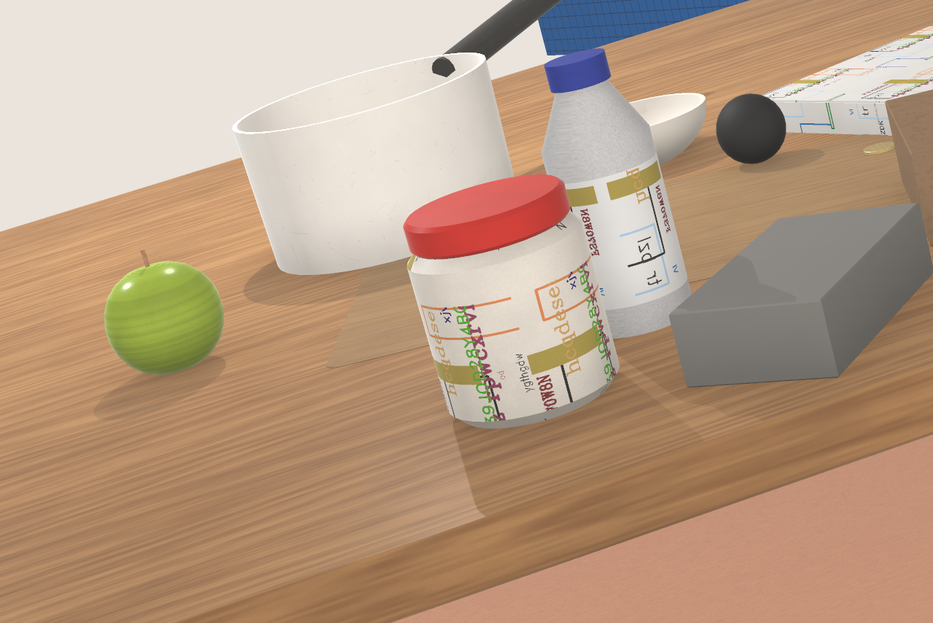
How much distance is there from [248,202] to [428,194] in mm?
352

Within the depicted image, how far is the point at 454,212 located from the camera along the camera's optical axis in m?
0.923

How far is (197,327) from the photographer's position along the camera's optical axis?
45.17 inches

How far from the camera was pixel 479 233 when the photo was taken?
897 millimetres

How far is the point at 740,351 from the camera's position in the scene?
89.3cm

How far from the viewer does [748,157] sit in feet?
4.142

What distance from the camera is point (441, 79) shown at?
140.4cm

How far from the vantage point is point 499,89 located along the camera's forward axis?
1.788 m

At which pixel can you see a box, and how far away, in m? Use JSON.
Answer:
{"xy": [802, 297], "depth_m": 0.875}

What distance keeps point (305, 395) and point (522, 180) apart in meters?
0.187

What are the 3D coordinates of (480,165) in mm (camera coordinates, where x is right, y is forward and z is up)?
(9, 1303, 91)

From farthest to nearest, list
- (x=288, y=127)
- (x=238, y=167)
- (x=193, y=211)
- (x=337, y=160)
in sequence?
1. (x=238, y=167)
2. (x=193, y=211)
3. (x=288, y=127)
4. (x=337, y=160)

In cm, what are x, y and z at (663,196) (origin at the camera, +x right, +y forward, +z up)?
(9.5, 100.5, 5.6)

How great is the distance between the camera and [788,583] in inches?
95.81

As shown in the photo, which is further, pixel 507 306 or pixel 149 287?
pixel 149 287

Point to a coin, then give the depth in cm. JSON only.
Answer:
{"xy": [879, 148], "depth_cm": 122.1}

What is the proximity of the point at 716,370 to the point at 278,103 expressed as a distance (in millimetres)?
576

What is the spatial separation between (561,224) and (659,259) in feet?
0.327

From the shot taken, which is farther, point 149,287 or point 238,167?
point 238,167
